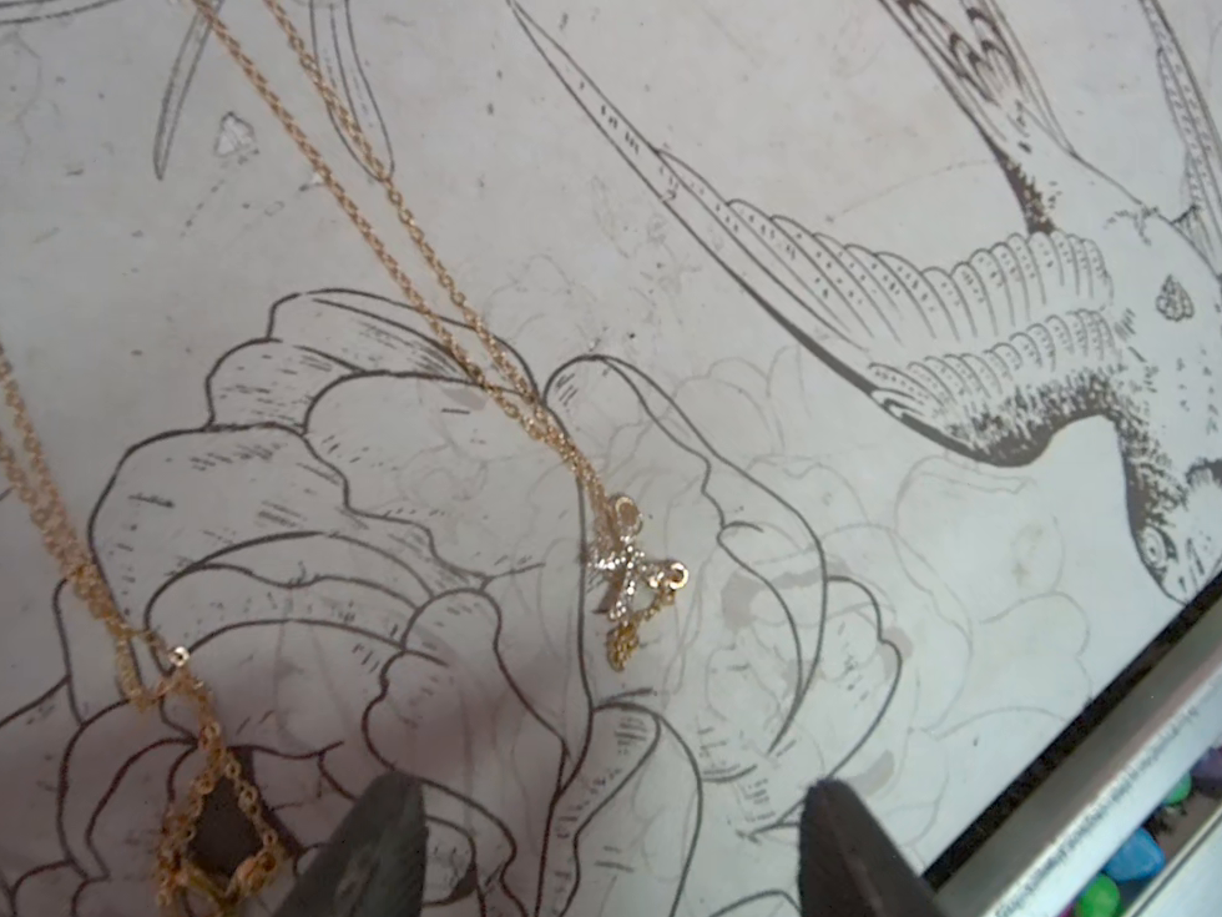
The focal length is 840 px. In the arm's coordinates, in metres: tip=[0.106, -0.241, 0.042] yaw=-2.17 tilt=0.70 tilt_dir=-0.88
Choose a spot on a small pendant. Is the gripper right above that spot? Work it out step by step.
Small pendant: at (632, 572)
Spot straight below the gripper: (565, 747)
Error right in the picture ~ 0.011 m
Error up in the picture ~ 0.025 m
Picture right, in the arm's axes = (cos(yaw), sin(yaw)) = (cos(-2.17), sin(-2.17)) = (-0.564, -0.826)
Picture up, in the arm's axes = (-sin(yaw), cos(yaw)) = (0.826, -0.564)
Move = error right * picture right + error up * picture up = 0.011 * (-0.564, -0.826) + 0.025 * (0.826, -0.564) = (0.014, -0.023) m
New position = tip + move = (0.106, -0.241) + (0.014, -0.023) = (0.120, -0.264) m
Length of the move = sqrt(0.014**2 + (-0.023)**2) = 0.027 m
Lined up (within 0.02 m)? 0.027 >= 0.02, so no
